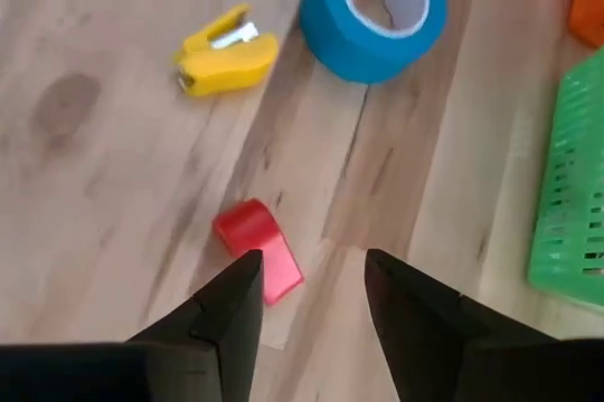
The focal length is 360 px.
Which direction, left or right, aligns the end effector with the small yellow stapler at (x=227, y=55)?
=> left
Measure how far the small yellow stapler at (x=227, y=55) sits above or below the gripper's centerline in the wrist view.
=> 5.9 centimetres up
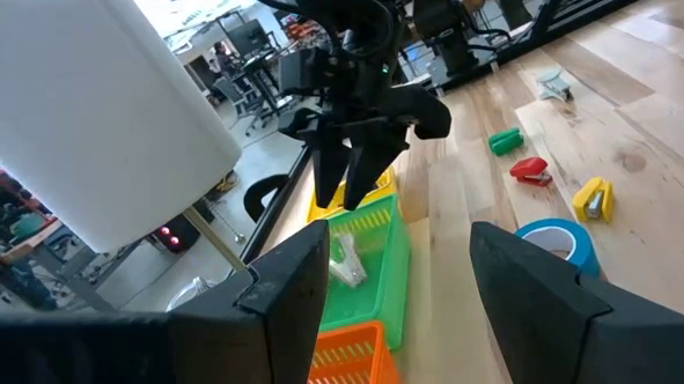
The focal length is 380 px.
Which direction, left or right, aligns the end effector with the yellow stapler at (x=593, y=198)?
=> right
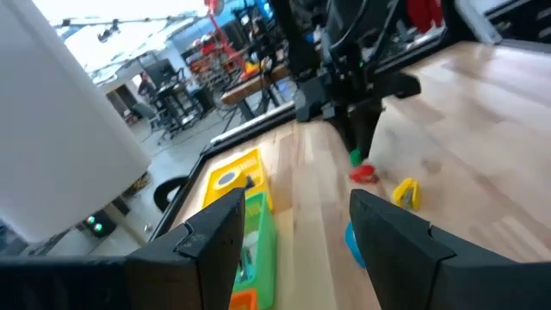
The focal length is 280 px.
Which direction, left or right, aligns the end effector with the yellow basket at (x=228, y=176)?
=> left
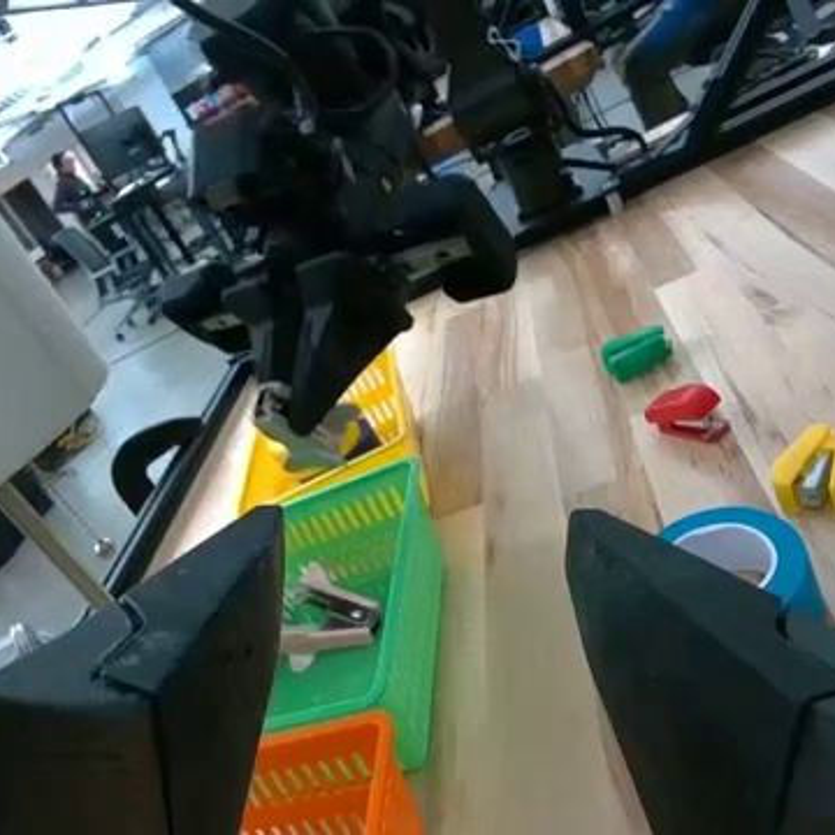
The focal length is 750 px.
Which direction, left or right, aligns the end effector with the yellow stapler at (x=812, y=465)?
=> right
